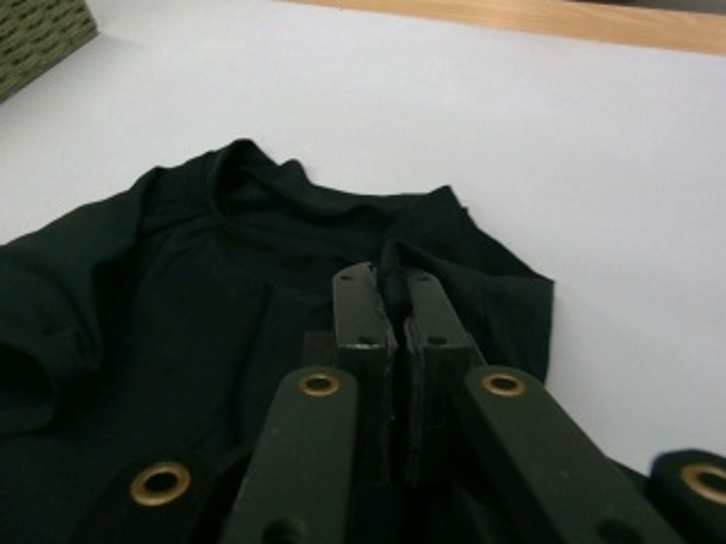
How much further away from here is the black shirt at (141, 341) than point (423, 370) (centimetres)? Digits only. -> 13.6
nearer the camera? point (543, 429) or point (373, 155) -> point (543, 429)
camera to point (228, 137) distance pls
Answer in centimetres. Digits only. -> 31.8
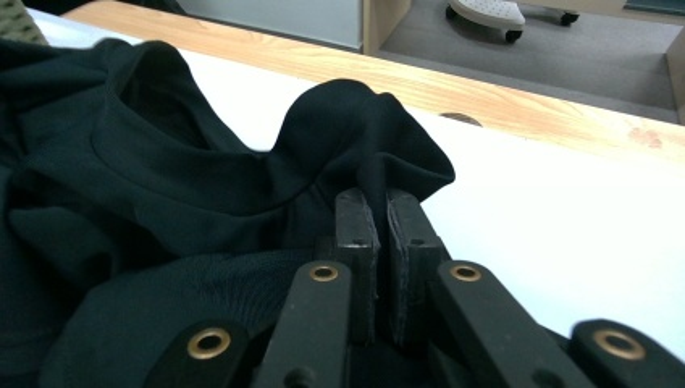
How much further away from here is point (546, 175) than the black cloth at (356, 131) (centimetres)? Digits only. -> 11.7
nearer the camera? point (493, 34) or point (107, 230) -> point (107, 230)
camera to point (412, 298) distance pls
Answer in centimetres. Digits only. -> 7.8
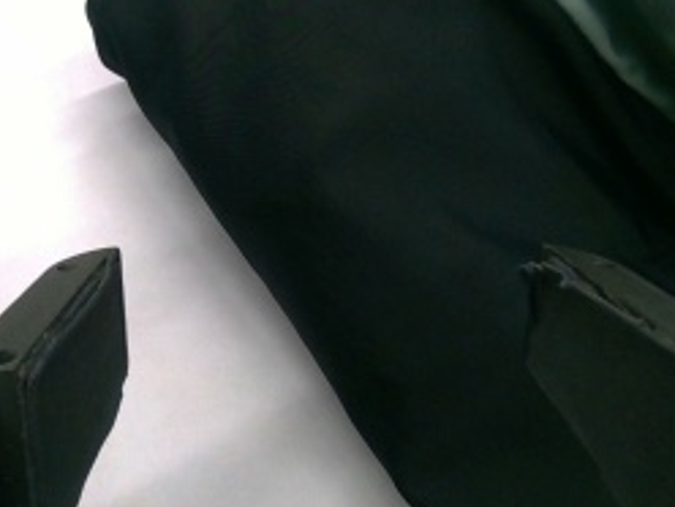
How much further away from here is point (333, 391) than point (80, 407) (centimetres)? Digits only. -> 8.6
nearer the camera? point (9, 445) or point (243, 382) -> point (9, 445)
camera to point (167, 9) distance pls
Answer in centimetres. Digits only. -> 16.5
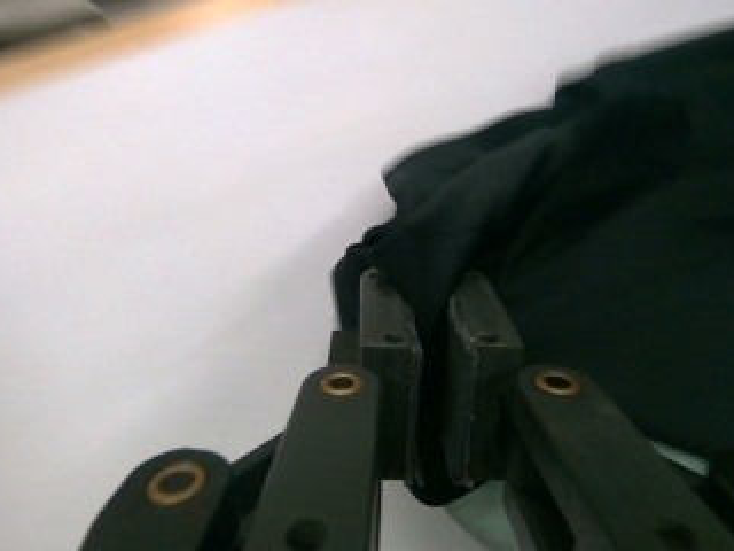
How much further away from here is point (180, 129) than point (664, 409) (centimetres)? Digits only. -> 10.1
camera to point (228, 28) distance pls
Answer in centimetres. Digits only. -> 31.8
